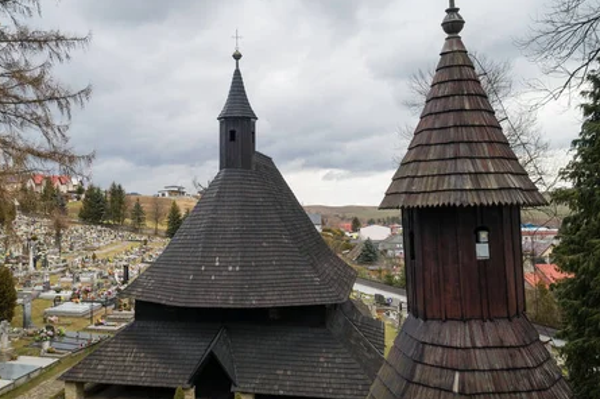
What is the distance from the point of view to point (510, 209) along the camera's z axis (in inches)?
210

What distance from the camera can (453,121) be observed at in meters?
5.41

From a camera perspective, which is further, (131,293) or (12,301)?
(12,301)

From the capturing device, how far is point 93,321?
22.4 meters

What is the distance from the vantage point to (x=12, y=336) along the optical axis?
1854 centimetres

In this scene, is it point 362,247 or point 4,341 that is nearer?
point 4,341

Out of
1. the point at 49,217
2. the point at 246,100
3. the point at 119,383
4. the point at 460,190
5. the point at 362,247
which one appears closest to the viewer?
the point at 460,190

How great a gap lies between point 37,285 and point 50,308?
6.19m

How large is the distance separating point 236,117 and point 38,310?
1782 centimetres

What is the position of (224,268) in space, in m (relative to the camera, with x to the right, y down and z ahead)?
(-2.20, 2.00, 12.95)

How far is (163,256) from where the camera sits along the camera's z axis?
45.8ft

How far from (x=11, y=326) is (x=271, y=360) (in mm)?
15179

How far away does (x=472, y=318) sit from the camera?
5094 millimetres

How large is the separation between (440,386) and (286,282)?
816 centimetres

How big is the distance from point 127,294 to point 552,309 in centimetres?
2154

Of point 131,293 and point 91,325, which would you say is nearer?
point 131,293

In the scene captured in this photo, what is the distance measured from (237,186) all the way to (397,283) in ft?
82.5

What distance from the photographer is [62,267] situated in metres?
34.7

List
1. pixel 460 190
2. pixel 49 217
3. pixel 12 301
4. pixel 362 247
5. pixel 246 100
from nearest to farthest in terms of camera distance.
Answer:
pixel 460 190 → pixel 49 217 → pixel 246 100 → pixel 12 301 → pixel 362 247

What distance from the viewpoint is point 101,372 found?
12.1 m

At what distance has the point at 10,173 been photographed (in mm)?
8382

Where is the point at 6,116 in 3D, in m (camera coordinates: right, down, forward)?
(-5.91, -1.66, 8.52)

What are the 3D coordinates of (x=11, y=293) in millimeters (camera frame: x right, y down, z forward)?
(-13086, 4259, 19547)
